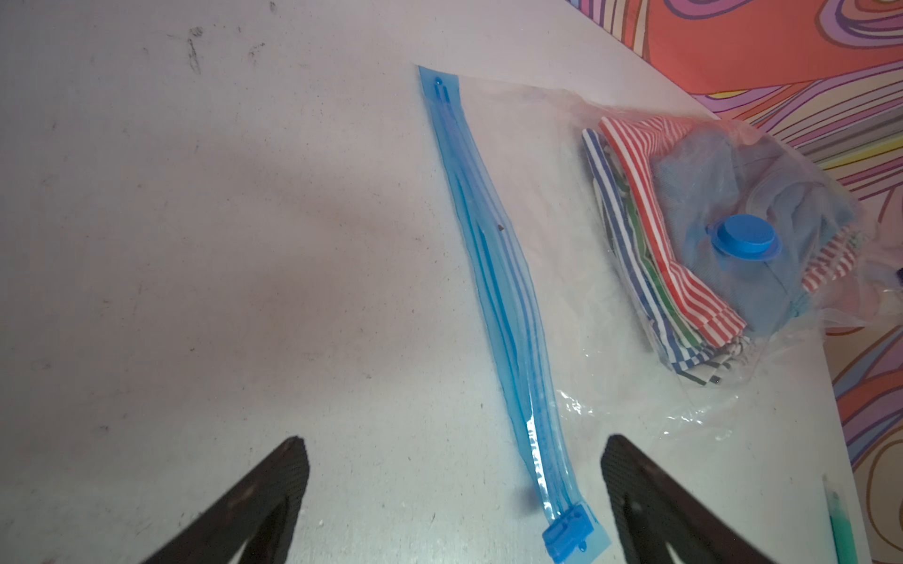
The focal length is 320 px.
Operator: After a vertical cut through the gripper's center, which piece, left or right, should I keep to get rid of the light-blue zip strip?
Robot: left
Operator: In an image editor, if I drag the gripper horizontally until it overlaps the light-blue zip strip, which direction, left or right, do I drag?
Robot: right
